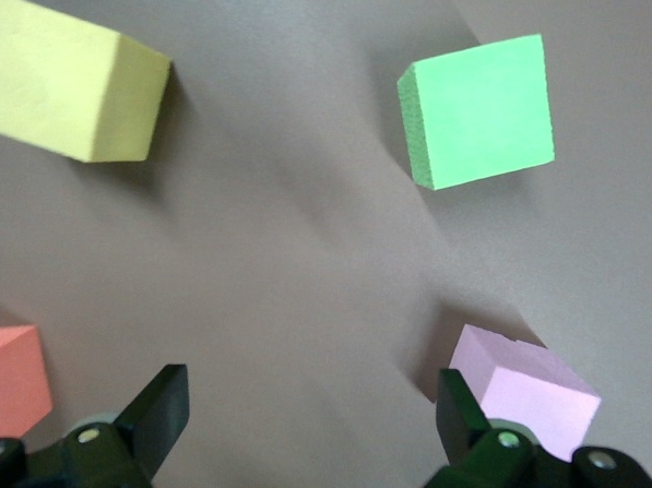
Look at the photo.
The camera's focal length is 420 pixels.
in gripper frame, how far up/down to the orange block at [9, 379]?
down by 1.5 inches
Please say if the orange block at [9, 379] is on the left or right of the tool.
left
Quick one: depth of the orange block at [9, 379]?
10.2 inches
